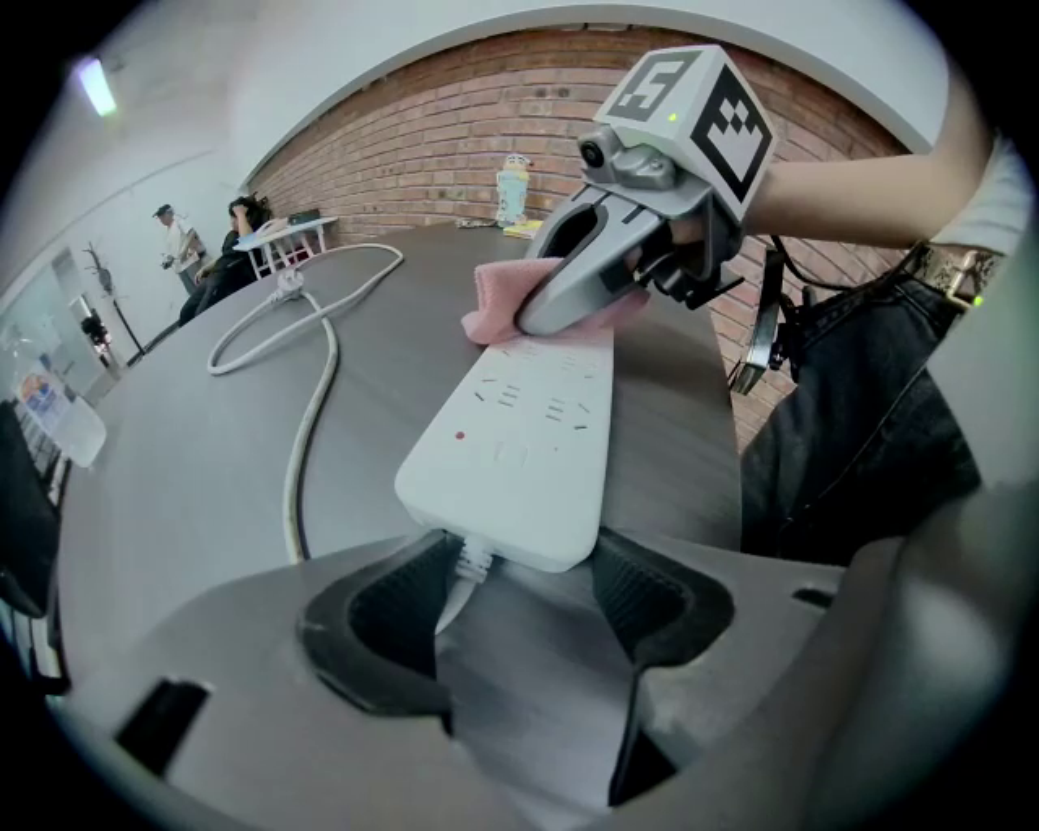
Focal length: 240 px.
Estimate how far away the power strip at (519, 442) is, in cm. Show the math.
Actual size ≈ 8.7 cm
Opposite edges: (423, 431), (607, 453)
Apparent size = √((607 - 423)² + (453 - 431)²) = 185 px
Depth = focal length × actual size / apparent size = 240 × 8.7 / 185 = 11.3 cm
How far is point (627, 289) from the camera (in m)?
0.130
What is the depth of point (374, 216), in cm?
103.9
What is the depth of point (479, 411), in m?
0.120
